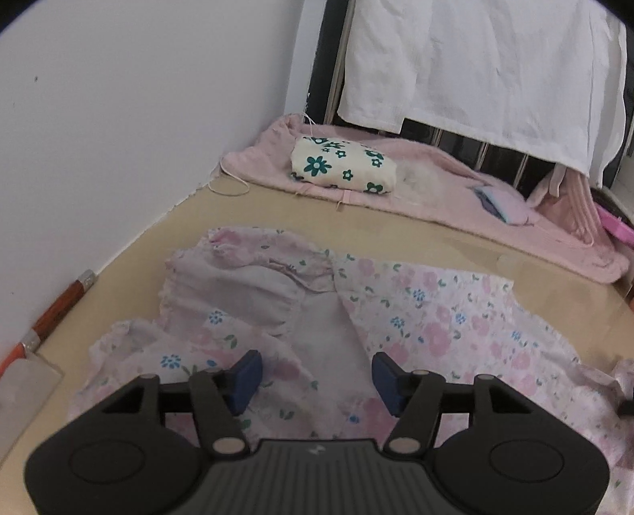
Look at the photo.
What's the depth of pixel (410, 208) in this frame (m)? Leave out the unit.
0.411
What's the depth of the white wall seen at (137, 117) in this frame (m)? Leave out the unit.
0.208
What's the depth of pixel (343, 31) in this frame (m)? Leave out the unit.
0.524
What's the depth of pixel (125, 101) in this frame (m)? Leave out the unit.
0.184
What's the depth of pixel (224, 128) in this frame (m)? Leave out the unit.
0.407
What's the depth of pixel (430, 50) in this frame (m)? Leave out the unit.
0.489
